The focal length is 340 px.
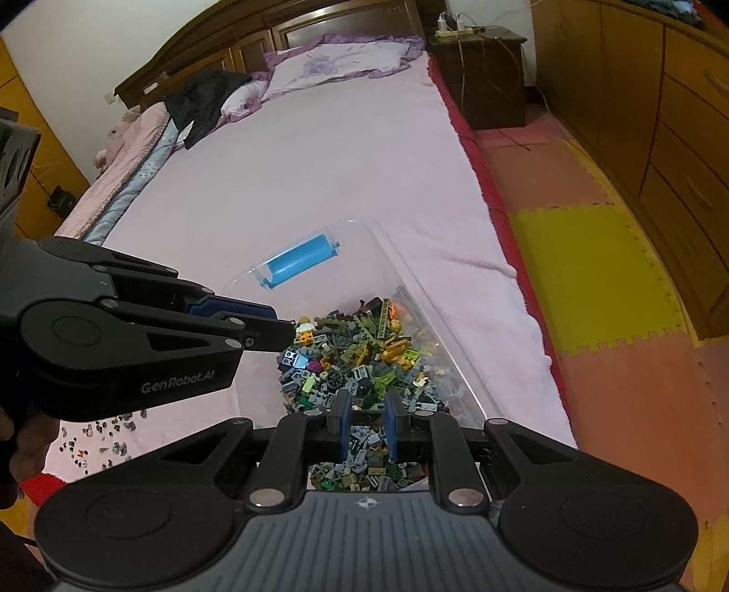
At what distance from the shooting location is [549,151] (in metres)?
1.260

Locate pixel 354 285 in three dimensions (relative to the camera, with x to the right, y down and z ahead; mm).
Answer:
(-17, -39, 418)

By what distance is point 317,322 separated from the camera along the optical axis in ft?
1.328

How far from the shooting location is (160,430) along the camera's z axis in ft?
1.323

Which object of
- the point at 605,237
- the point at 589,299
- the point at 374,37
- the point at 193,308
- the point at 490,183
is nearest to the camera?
the point at 193,308

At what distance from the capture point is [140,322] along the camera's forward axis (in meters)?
0.103

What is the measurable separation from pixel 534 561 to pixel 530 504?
0.015 meters

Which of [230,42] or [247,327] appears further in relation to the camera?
[230,42]

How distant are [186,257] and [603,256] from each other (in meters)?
1.183

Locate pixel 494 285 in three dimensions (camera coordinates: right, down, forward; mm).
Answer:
(163, -42, 416)

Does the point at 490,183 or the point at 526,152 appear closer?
the point at 490,183

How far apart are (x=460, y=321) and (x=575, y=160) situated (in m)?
1.344

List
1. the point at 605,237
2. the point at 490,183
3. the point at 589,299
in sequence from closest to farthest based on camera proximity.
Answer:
1. the point at 490,183
2. the point at 589,299
3. the point at 605,237

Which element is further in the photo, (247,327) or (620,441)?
(620,441)

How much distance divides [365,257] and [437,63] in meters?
1.370

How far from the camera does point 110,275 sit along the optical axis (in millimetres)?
121

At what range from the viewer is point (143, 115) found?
1.312 m

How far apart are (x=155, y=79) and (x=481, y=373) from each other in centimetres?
241.7

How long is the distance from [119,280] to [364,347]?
0.883ft

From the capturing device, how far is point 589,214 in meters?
1.009

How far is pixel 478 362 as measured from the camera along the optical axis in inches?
14.02

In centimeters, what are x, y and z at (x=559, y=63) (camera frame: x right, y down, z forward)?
(91.7, -121.8, 107.9)

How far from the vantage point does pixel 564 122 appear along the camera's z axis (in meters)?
1.304
